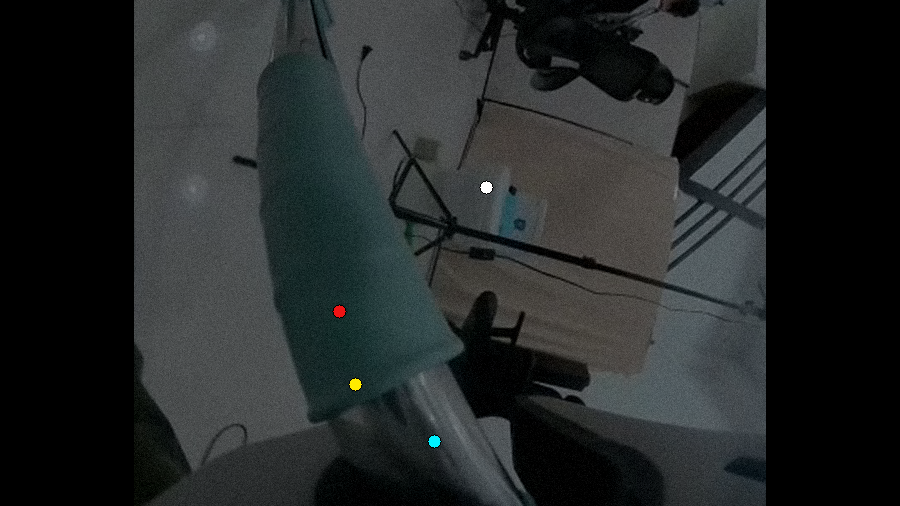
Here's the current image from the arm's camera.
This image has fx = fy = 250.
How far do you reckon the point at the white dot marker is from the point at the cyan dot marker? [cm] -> 97.4 cm
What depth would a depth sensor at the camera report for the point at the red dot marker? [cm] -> 5.5 cm
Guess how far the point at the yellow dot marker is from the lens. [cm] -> 4.9 cm
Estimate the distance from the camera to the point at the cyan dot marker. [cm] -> 4.6 cm
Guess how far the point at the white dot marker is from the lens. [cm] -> 96.3 cm
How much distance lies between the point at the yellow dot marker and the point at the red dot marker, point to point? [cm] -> 1.6 cm
